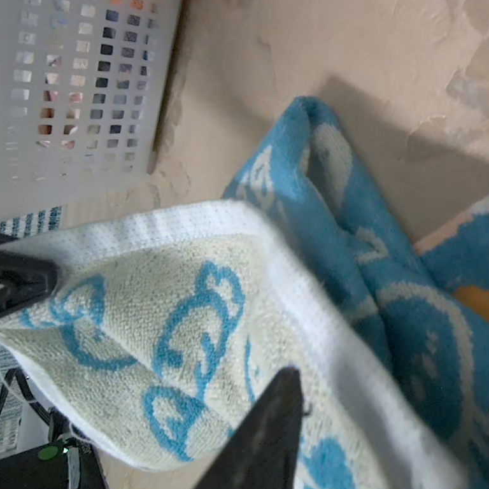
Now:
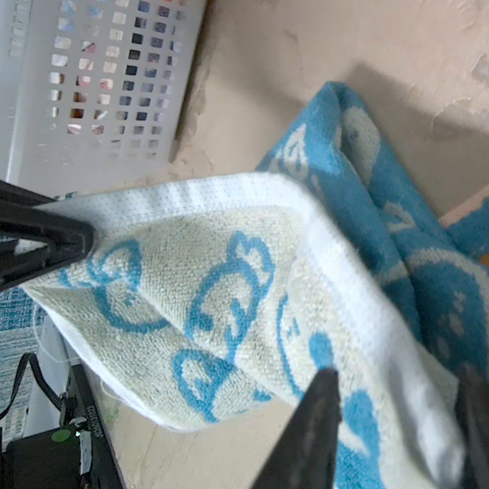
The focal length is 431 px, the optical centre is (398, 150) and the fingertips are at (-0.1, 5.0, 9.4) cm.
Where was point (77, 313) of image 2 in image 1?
[43, 353]
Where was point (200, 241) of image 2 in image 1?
[168, 274]
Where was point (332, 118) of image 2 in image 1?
[299, 138]
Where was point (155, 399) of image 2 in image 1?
[126, 440]
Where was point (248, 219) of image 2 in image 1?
[216, 248]
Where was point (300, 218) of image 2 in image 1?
[263, 248]
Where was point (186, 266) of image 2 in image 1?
[152, 301]
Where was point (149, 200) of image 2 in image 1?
[115, 234]
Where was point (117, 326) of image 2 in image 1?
[86, 364]
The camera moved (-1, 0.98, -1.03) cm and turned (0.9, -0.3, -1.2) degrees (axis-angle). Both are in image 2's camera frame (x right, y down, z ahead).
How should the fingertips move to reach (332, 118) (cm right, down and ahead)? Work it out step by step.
Match in image 1: (299, 138)
Lens distortion: small
Without the rotation = (299, 138) rotated by (-0.9, 0.3, 1.2) degrees = (302, 143)
Parallax in x = 302 - 332 = -30 px
Pixels from centre = 302 - 398 = -96 px
Depth = (focal length * move right - pixels from centre * move ahead) / parallax = (431 * (-1) - (-96) * (-1.03)) / (-30) = (-431 - 98.88) / (-30) = -529.88 / (-30) = 17.7 cm
Right of the camera = (x - centre x) * depth / focal length = (332 - 398) * 17.7 / 431 = -2.7 cm
Down from the camera = (y - centre y) * depth / focal length = (118 - 150) * 17.7 / 431 = -1.3 cm
Offset = (right, down, depth) - fingertips = (-2.7, -1.3, 17.7) - (-0.1, 5.0, 9.4) = (-2.6, -6.3, 8.3) cm
Between the fingers? no
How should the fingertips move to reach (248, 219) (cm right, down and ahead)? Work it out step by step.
Match in image 1: (216, 248)
Lens distortion: small
Without the rotation = (216, 248) rotated by (-0.9, 0.3, 1.2) degrees = (216, 251)
Parallax in x = 216 - 248 = -32 px
Pixels from centre = 216 - 398 = -182 px
Depth = (focal length * move right - pixels from centre * move ahead) / parallax = (431 * (-1) - (-182) * (-1.03)) / (-32) = (-431 - 187.46) / (-32) = -618.46 / (-32) = 19.3 cm
Right of the camera ≈ -6.7 cm
Down from the camera ≈ 2.9 cm
Offset = (right, down, depth) - fingertips = (-6.7, 2.9, 19.3) - (-0.1, 5.0, 9.4) = (-6.6, -2.1, 9.9) cm
Between the fingers? no
